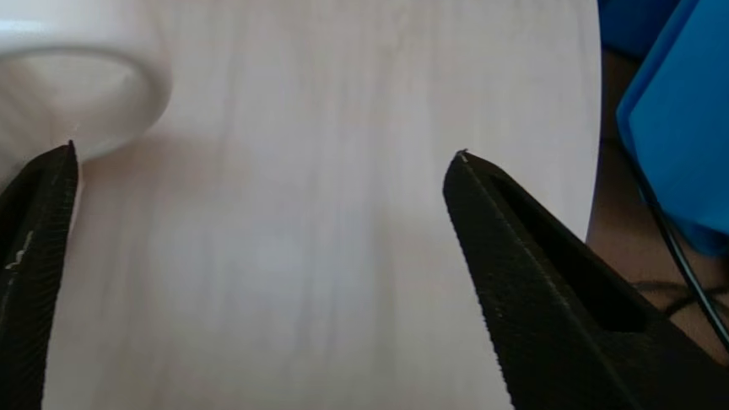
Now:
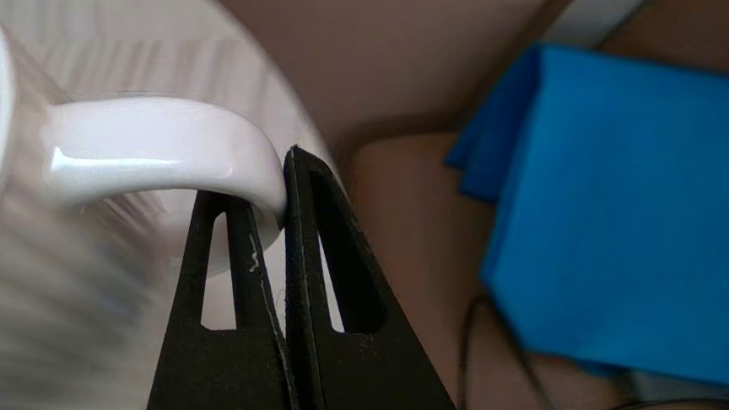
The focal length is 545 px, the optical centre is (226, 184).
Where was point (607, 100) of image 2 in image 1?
out of view
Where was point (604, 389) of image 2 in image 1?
[708, 268]
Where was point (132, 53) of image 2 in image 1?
out of view
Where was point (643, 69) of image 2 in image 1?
out of view
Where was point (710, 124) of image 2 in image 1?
out of view
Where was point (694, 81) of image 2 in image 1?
out of view
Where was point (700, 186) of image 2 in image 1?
out of view
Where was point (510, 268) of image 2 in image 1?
[660, 102]
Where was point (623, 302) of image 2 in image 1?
out of view
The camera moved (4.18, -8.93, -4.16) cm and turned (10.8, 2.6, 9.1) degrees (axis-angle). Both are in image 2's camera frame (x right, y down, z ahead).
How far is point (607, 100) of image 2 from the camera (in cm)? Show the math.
Match in image 1: out of view, so can't triangulate
Depth by eye: about 39.6 cm
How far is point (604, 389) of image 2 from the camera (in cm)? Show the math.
Match in image 1: (708, 268)
Lens distortion: too large to triangulate
Depth by eye: about 45.3 cm
